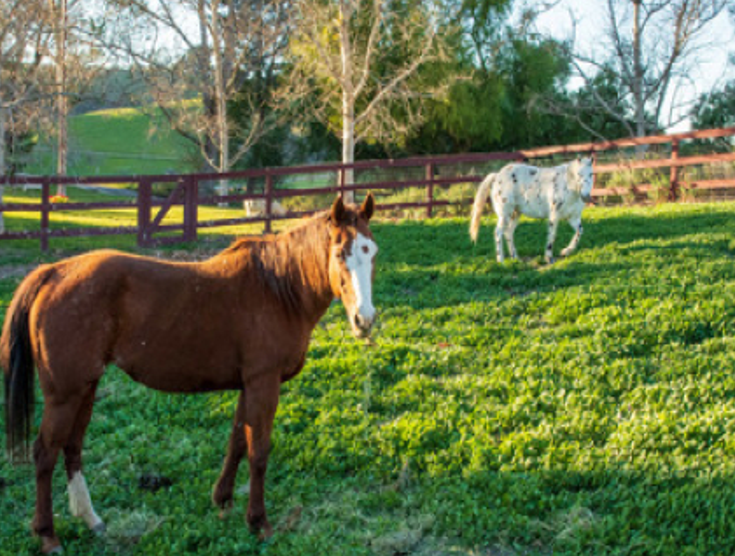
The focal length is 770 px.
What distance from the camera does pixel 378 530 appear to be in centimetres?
417

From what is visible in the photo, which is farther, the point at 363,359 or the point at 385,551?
the point at 363,359

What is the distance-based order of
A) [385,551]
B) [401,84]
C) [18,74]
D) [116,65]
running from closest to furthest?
1. [385,551]
2. [18,74]
3. [401,84]
4. [116,65]

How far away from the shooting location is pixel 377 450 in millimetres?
5157

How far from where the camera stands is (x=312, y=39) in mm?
24837

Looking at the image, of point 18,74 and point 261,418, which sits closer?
point 261,418

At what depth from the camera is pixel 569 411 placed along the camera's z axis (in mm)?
5403

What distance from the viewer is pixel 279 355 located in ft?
14.1

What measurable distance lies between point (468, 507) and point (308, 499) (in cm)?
97

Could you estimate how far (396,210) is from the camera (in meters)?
19.2

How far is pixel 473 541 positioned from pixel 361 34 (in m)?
24.2

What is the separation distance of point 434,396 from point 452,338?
5.16 feet

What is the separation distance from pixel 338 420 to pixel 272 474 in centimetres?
86

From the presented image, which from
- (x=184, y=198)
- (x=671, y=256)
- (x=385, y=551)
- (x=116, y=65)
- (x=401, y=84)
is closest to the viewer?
(x=385, y=551)

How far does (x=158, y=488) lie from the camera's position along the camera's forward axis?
492 cm

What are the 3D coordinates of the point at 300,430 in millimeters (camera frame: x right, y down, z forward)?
(-473, 1085, 5595)

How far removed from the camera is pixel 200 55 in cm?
2922

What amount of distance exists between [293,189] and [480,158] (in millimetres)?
4554

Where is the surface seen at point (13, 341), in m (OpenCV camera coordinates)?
(-1.95, 0.34, 4.38)

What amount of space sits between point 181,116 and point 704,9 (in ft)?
66.1

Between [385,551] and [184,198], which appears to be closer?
[385,551]

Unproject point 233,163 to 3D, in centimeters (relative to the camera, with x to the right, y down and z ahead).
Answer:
(-561, -487, 3249)

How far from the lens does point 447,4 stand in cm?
2650
